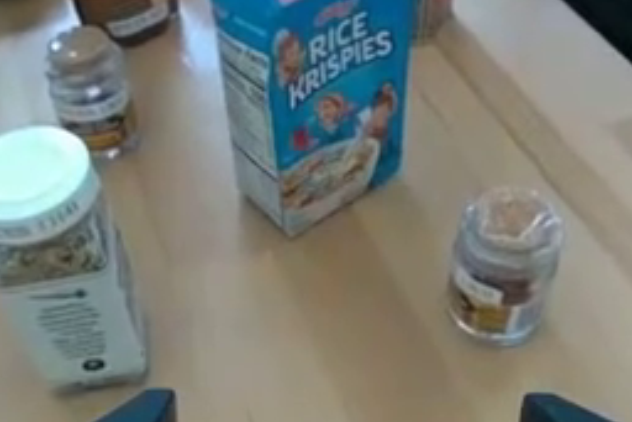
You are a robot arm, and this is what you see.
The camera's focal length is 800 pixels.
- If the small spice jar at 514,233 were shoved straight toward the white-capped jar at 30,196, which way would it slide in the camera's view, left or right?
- left
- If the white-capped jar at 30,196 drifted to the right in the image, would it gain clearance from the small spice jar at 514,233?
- no
